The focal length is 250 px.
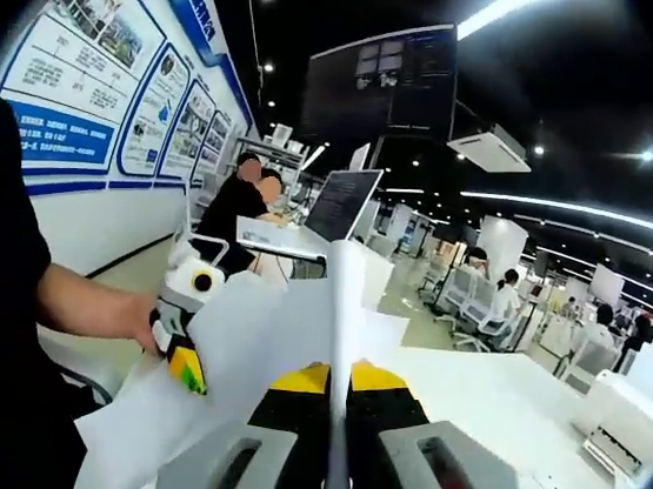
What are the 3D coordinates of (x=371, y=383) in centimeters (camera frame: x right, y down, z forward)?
(1.7, 5.5, 8.6)

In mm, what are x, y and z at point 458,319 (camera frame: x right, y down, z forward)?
(1878, 1063, 3066)

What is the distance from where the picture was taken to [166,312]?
0.231 metres

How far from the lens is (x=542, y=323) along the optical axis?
351.1cm

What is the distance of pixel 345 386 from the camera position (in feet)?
0.275

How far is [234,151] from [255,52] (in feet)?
7.801

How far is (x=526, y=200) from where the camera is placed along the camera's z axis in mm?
3457

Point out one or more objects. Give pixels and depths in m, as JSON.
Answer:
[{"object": "white table", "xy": [513, 402], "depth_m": 0.363}, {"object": "paper", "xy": [339, 320], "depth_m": 0.099}]

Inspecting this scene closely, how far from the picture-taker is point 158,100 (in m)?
1.446

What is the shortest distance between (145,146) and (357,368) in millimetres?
2343

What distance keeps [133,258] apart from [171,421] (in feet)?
8.137

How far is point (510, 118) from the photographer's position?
2.058 meters

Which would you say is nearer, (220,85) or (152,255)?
(152,255)

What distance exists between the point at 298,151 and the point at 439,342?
4.162m

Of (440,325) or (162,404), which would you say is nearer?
(162,404)

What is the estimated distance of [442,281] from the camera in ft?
13.161

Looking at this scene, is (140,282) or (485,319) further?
(485,319)

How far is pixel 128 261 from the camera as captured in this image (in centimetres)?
181.9
